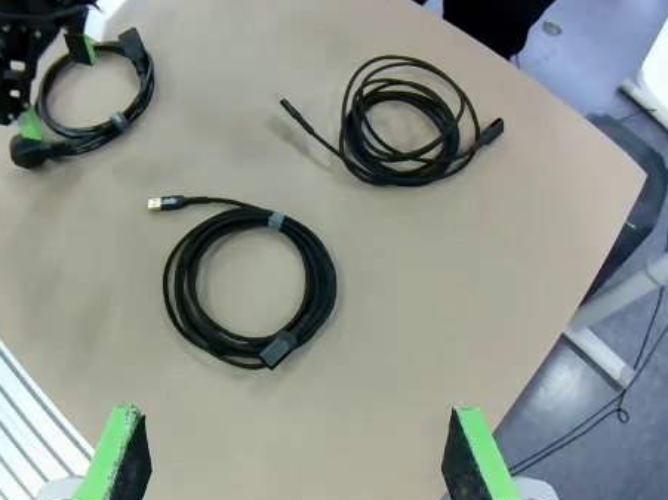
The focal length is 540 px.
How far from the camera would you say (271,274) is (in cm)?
47.5

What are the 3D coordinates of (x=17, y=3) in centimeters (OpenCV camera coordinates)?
(-20.7, -17.1, 28.8)

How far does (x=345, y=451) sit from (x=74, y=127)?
43.0 centimetres

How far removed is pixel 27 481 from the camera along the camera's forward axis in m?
0.512

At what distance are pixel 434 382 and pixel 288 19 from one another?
0.434 meters

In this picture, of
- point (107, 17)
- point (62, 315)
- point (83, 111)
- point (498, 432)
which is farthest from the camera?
point (498, 432)

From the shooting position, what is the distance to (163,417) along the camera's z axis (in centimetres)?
42.1

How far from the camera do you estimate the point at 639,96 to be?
5.649ft

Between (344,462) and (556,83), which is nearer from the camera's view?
(344,462)

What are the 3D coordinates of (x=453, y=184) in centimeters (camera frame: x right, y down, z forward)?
(12.0, -6.6, 52.2)

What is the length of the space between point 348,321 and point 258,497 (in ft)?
0.555

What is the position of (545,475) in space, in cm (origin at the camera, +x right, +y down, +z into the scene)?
(56.7, 57.6, 124.1)

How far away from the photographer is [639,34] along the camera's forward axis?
1.897 meters

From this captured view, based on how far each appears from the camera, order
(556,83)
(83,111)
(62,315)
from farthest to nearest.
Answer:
(556,83)
(83,111)
(62,315)

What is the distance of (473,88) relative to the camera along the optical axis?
0.571 m

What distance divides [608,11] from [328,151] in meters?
2.065

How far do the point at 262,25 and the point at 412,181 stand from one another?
0.863 feet

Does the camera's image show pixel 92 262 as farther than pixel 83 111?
No

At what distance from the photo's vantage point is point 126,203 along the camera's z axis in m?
0.492

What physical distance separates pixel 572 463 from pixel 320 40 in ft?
4.040

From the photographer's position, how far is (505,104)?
566mm

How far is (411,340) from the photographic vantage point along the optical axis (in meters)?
0.461

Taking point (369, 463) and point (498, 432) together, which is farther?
point (498, 432)
